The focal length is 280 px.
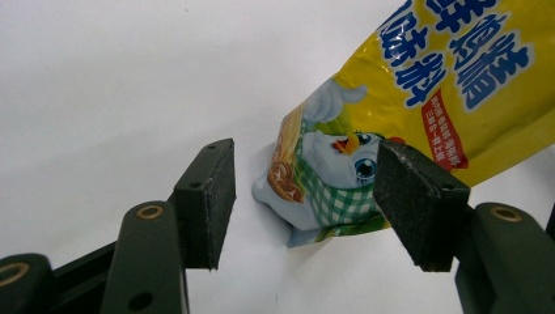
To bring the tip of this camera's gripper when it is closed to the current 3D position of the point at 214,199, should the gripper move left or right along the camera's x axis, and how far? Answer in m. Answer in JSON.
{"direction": "left", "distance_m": 0.028}

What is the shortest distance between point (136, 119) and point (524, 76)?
0.612 feet

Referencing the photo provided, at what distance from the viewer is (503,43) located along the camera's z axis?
0.309ft

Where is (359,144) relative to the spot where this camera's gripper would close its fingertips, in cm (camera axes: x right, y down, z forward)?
(3.0, -1.2, 2.5)

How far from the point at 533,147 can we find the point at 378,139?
6.5 cm

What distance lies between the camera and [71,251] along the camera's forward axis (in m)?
0.14

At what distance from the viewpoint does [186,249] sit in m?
0.07

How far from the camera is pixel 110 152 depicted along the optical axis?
6.39 inches

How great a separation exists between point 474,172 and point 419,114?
46 millimetres

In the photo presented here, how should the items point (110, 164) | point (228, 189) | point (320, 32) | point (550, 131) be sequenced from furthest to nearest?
1. point (320, 32)
2. point (110, 164)
3. point (228, 189)
4. point (550, 131)

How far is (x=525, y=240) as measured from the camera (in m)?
0.06

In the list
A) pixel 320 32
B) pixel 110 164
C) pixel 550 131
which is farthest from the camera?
pixel 320 32

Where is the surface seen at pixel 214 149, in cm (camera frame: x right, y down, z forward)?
(-2.1, -0.2, 9.6)

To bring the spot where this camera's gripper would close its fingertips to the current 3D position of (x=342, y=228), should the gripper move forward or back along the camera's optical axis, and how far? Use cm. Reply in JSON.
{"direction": "forward", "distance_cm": 2.5}

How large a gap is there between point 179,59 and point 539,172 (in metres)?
0.49

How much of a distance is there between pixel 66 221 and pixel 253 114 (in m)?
0.14

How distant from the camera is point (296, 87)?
257mm

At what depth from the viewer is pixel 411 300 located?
0.21m

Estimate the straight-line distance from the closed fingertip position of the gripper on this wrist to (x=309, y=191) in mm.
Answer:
45

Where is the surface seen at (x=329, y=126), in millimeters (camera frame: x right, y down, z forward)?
(28, -16, 147)

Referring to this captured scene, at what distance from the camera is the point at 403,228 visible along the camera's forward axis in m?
0.08

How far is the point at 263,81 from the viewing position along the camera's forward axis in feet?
0.79

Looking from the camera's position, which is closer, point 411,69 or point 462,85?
point 462,85

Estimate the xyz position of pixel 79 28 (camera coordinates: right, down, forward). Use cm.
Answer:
(-13.2, -8.6, 18.8)

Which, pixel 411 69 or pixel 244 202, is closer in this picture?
pixel 411 69

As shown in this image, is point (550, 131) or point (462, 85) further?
point (462, 85)

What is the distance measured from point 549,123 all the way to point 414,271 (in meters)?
0.19
